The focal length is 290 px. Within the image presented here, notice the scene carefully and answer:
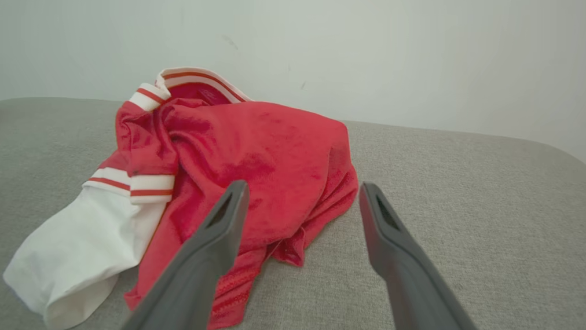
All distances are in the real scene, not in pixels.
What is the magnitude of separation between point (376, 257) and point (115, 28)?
76.8cm

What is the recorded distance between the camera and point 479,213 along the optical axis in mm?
256

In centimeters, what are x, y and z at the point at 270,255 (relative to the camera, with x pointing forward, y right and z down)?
(20.9, -1.6, 6.5)

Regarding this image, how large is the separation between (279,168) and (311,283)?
0.082 meters

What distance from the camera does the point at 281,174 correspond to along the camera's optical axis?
8.12 inches

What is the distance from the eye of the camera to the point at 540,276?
20.3cm

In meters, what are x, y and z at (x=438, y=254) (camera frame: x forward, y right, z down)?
(0.216, 0.111, 0.069)

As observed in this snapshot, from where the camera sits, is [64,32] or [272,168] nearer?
[272,168]

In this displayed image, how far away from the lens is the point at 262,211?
0.596 feet

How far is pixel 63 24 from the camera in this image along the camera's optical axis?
651mm

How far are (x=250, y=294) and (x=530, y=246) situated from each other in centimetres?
22.6

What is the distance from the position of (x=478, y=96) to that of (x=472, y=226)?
1.510ft

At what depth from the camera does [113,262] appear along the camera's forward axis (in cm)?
17.5

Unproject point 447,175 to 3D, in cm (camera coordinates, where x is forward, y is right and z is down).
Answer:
(30.5, 17.0, 1.2)

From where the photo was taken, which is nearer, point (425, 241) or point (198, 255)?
point (198, 255)

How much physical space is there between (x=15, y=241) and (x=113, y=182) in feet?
0.312

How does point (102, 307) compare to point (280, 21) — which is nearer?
point (102, 307)

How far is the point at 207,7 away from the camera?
1.894ft

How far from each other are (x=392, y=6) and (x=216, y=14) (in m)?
0.357

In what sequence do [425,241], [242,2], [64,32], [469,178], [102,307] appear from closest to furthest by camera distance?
[102,307] → [425,241] → [469,178] → [242,2] → [64,32]

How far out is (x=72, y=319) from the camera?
0.175 metres

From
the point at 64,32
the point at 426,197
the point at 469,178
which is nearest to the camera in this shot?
the point at 426,197

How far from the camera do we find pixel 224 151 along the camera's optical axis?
0.618 feet
